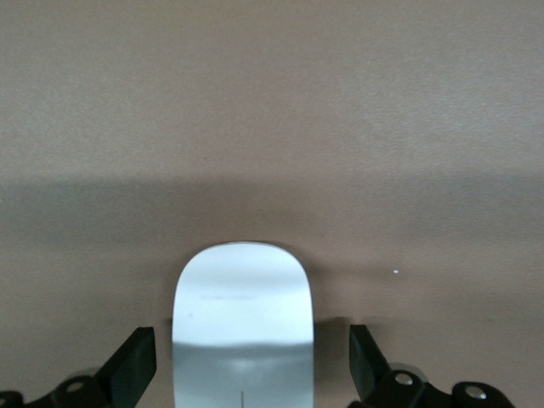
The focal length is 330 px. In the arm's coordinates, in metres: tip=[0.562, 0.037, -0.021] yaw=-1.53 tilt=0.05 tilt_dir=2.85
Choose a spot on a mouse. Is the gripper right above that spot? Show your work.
Mouse: pixel (244, 331)
Spot straight below the gripper: (253, 332)
Offset right in the image ≈ -0.001 m
Offset up in the image ≈ 0.016 m
Image right, in the arm's axes = (cos(yaw), sin(yaw)) = (cos(-1.53), sin(-1.53)) = (0.041, -0.999)
Image up, in the arm's axes = (-sin(yaw), cos(yaw)) = (0.999, 0.041)
Move = offset right × image right + offset up × image up = -0.001 × (0.041, -0.999) + 0.016 × (0.999, 0.041) = (0.016, 0.002) m
Goal = tip + move = (0.562, 0.037) + (0.016, 0.002) = (0.578, 0.039) m
Length of the move = √(0.016² + 0.002²) = 0.016 m
Lined up (within 0.02 m)? 0.016 < 0.02, so yes
